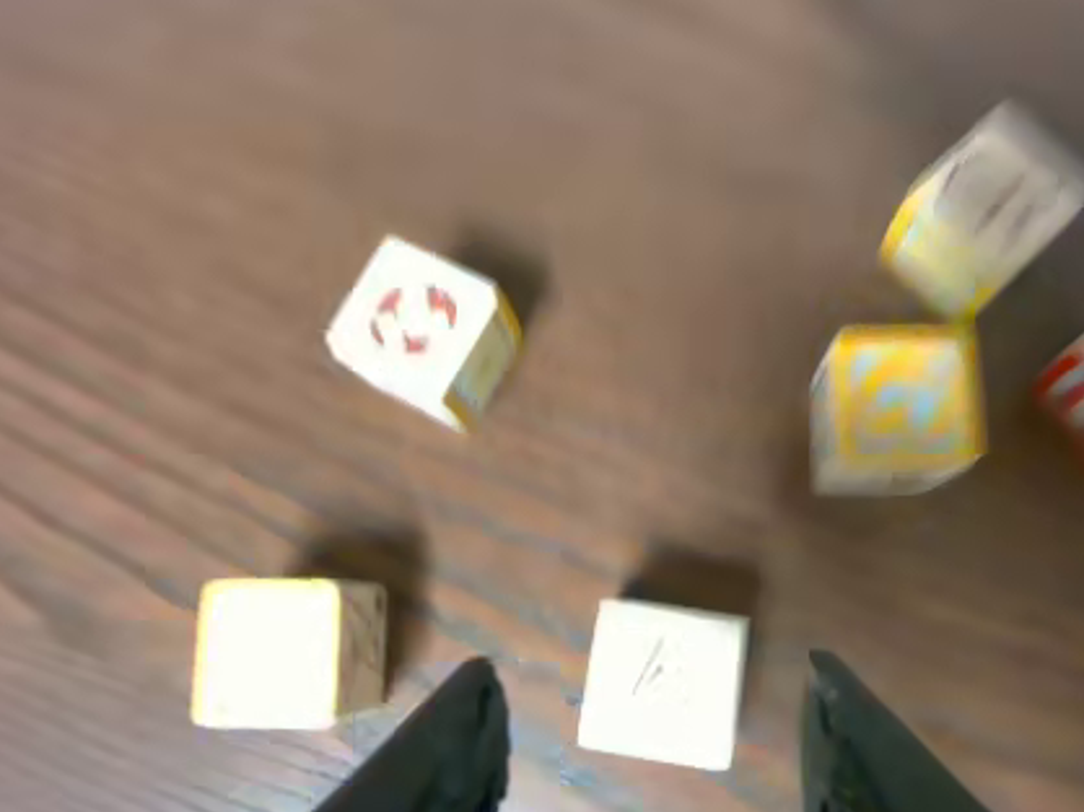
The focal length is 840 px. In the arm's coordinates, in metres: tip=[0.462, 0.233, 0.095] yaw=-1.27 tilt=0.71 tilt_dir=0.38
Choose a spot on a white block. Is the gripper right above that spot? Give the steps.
White block: at (667, 657)
Where the gripper would land: (659, 699)
Offset right in the image ~ 0.001 m
Offset up in the image ~ 0.008 m
Image right, in the arm's axes = (cos(yaw), sin(yaw)) = (cos(-1.27), sin(-1.27)) = (0.296, -0.955)
Image up, in the arm's axes = (-sin(yaw), cos(yaw)) = (0.955, 0.296)
Move = offset right * image right + offset up * image up = 0.001 * (0.296, -0.955) + 0.008 * (0.955, 0.296) = (0.008, 0.001) m
Target = tip + move = (0.462, 0.233) + (0.008, 0.001) = (0.470, 0.234) m
Length of the move = sqrt(0.008**2 + 0.001**2) = 0.008 m
Lined up (within 0.02 m)? 0.008 < 0.02, so yes
